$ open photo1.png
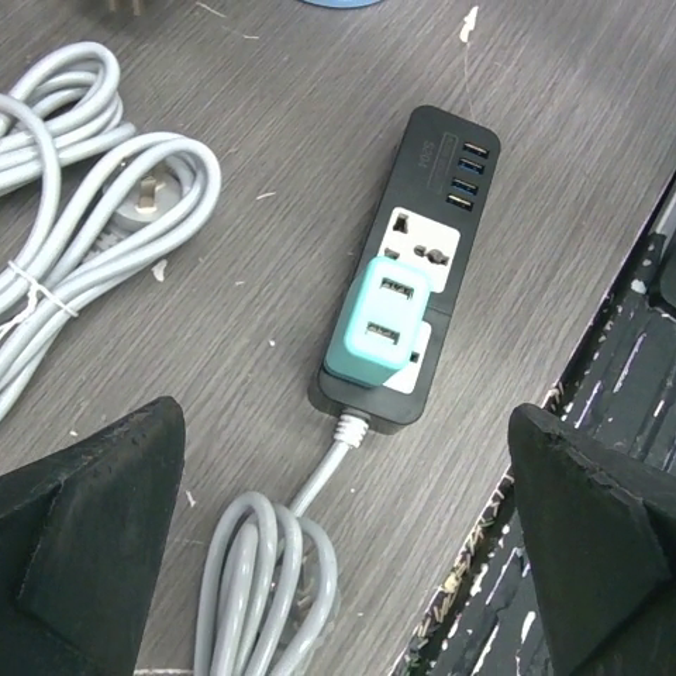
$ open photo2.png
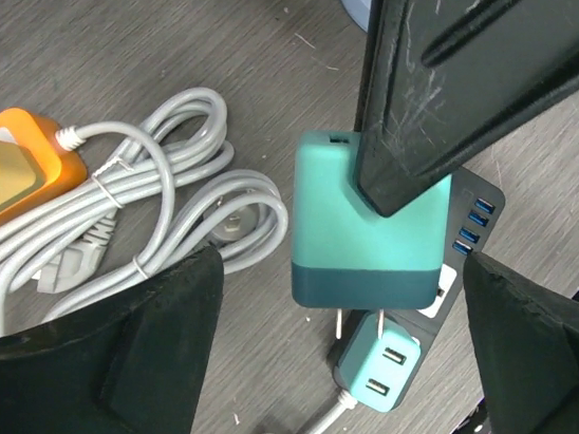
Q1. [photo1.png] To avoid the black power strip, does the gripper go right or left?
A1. Left.

